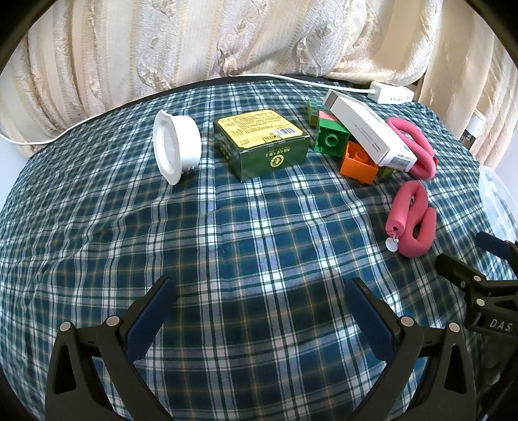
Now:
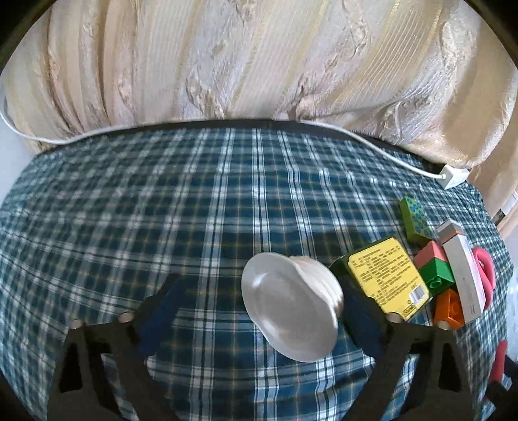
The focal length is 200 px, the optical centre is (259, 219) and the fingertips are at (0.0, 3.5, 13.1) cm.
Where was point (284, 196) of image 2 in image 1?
[200, 116]
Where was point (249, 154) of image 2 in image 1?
[182, 103]
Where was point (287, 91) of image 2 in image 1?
[210, 56]
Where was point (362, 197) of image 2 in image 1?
[267, 106]
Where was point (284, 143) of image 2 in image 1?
[210, 91]
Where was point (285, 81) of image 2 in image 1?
[207, 50]
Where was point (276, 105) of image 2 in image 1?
[205, 69]
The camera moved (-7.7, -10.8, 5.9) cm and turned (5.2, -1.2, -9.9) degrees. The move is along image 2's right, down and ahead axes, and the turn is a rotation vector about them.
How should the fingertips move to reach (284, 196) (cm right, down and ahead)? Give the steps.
Same point in image 1: (200, 116)
Lens distortion: too large to triangulate
Depth ~ 19.3 cm
Right of the camera = (x - centre x) * depth / focal length = (284 - 259) * 19.3 / 200 = 2.4 cm
Down from the camera = (y - centre y) * depth / focal length = (196 - 219) * 19.3 / 200 = -2.2 cm
From the fingertips = (right, down, depth) - fingertips = (2.4, -2.2, 19.3) - (0.0, 3.5, 13.1) = (2.4, -5.7, 6.2) cm
Is that point where the fingertips would close? no
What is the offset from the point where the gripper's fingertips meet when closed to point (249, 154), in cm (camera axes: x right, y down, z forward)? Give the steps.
Same point in image 1: (182, 103)
Lens distortion: too large to triangulate
Depth ~ 23.5 cm
Right of the camera ~ -1.2 cm
Down from the camera ~ -7.9 cm
From the fingertips = (right, down, depth) - fingertips = (-1.2, -7.9, 23.5) - (0.0, 3.5, 13.1) = (-1.2, -11.4, 10.4) cm
Is that point where the fingertips would close? no
